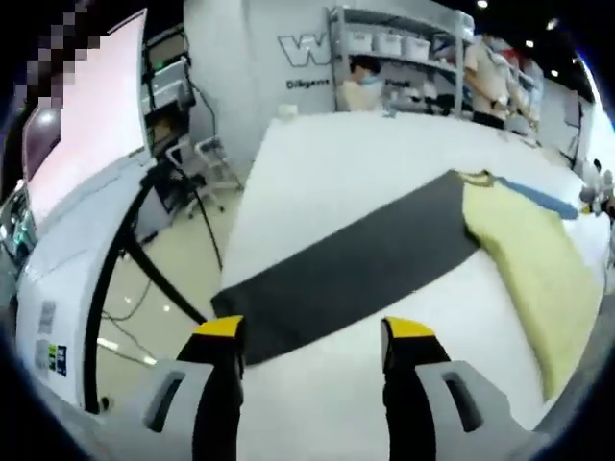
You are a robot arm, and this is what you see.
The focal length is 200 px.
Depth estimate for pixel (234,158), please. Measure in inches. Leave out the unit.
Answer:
89.5
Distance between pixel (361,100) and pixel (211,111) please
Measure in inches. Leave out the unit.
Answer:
59.3
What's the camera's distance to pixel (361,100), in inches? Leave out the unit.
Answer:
46.7
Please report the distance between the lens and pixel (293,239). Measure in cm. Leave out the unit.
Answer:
25.7
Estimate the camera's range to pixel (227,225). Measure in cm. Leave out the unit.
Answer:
152.9
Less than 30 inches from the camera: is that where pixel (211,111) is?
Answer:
no
